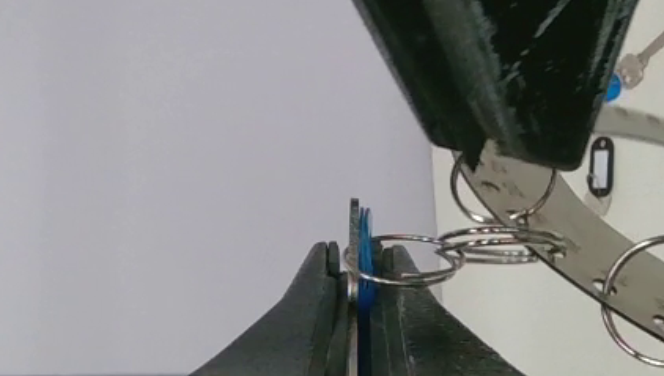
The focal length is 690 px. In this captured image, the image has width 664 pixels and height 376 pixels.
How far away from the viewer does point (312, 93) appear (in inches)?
28.25

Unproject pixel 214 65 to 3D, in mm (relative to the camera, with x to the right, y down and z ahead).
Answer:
(-115, -121, 682)

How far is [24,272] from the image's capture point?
0.59 meters

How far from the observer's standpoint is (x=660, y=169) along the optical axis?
47.8 cm

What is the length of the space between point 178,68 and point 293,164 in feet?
0.48

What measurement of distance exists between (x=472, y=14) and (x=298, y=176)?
60.0cm

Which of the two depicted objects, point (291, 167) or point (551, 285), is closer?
point (551, 285)

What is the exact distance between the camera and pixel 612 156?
0.52 meters

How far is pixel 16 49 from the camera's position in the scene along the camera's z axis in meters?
0.62

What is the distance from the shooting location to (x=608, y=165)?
52.1 centimetres

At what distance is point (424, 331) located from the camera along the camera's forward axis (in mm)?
92

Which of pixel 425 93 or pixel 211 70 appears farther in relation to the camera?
pixel 211 70

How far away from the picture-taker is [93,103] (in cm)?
63.5

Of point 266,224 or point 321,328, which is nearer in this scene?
point 321,328

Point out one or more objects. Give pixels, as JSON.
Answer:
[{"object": "blue-tagged key", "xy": [364, 233]}]

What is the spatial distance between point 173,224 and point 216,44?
0.18m

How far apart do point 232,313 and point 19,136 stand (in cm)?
24.5

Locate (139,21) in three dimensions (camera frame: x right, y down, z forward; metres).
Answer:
(-0.183, -0.159, 0.662)
